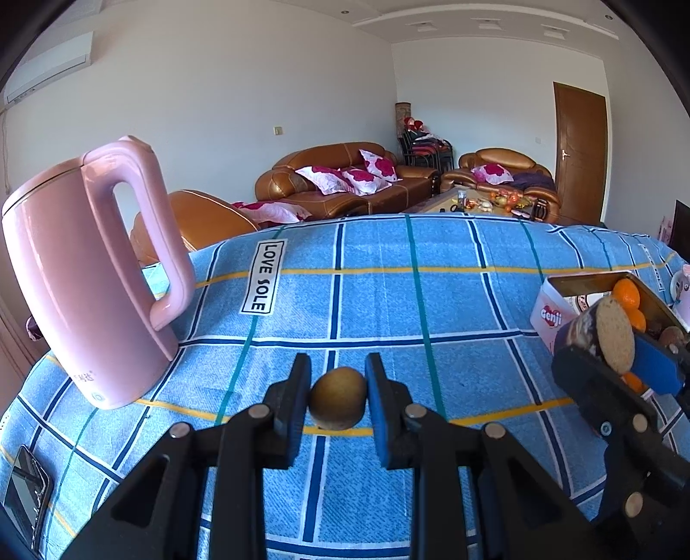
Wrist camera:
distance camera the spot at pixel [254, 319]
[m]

It's about 0.25 m away.

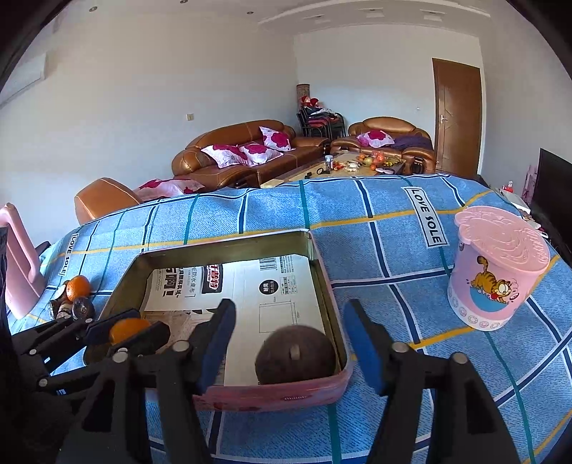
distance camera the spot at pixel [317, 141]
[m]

It's about 3.03 m away.

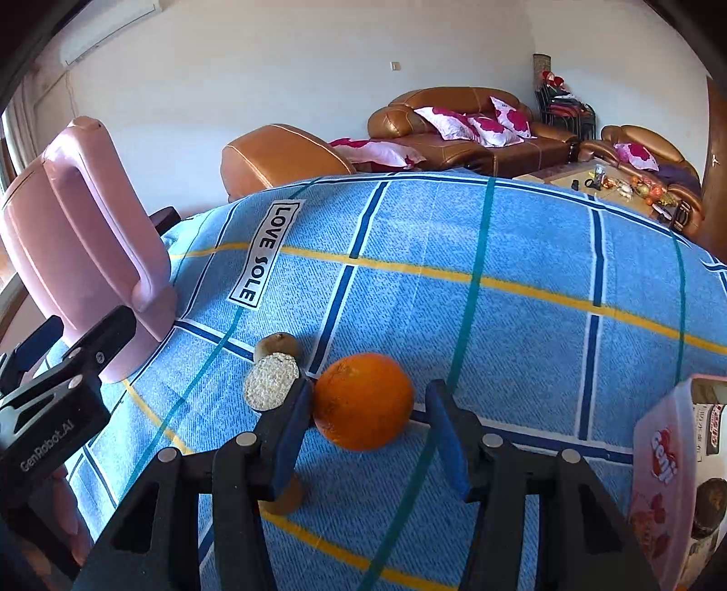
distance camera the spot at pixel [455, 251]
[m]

It's about 0.16 m away.

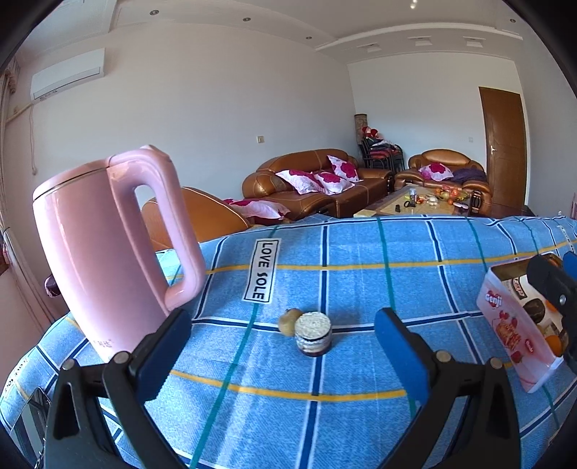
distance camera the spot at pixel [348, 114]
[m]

It's about 3.52 m away.

